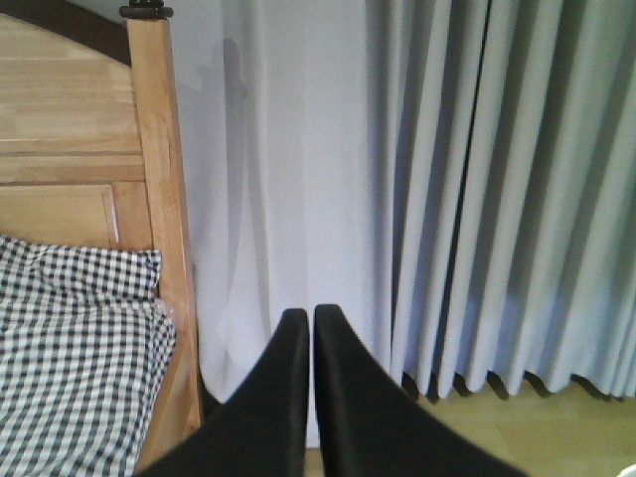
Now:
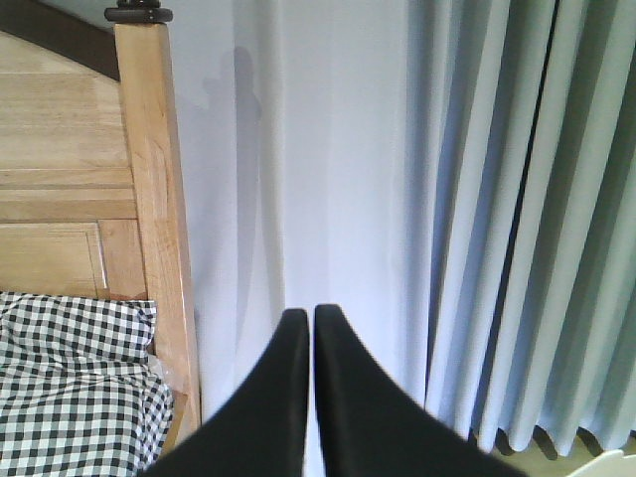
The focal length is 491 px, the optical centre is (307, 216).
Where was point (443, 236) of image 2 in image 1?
[403, 202]
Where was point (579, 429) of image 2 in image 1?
[526, 373]
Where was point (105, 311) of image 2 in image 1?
[118, 259]
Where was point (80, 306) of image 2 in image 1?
[98, 255]
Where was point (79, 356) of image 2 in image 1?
[98, 294]
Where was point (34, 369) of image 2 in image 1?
[62, 303]
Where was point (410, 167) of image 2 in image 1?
[374, 142]
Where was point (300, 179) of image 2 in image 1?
[280, 150]
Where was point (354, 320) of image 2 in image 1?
[327, 271]
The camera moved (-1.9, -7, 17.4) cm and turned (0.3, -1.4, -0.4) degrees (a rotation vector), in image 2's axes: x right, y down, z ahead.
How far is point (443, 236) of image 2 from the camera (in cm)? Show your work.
In image 1: (403, 202)
Lens distortion: small
Corrected for the turn = (403, 202) rotated by (-0.3, 1.4, 0.4) degrees = (416, 205)
Parallax in y = 205 − 236 = -31 px
Pixels from centre = 205 − 216 = -11 px
Depth = (focal length × move down − pixels from centre × move ahead) / parallax = (491 × (-7) − (-11) × 17.4) / (-31) = (-3437 − (-191.4)) / (-31) = -3245.6 / (-31) = 104.7 cm
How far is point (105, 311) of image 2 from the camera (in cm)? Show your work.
In image 1: (118, 259)
Lens distortion: small
Corrected for the turn = (118, 259) rotated by (-0.3, 1.4, 0.4) degrees = (131, 260)
Parallax in y = 260 − 311 = -51 px
Pixels from centre = 260 − 216 = 44 px
Depth = (focal length × move down − pixels from centre × move ahead) / parallax = (491 × (-7) − 44 × 17.4) / (-51) = (-3437 − 765.6) / (-51) = -4202.6 / (-51) = 82.4 cm
